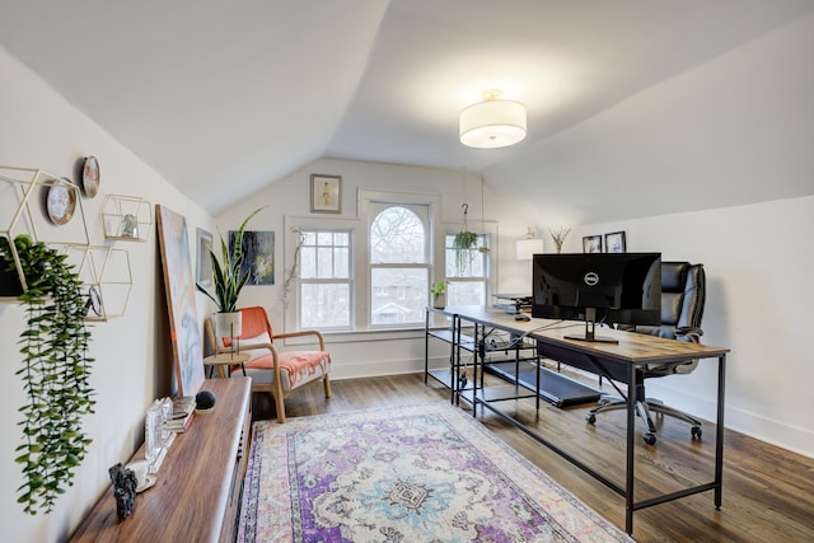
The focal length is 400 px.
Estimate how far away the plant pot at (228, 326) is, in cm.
278.7
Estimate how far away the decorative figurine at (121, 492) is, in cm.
118.0
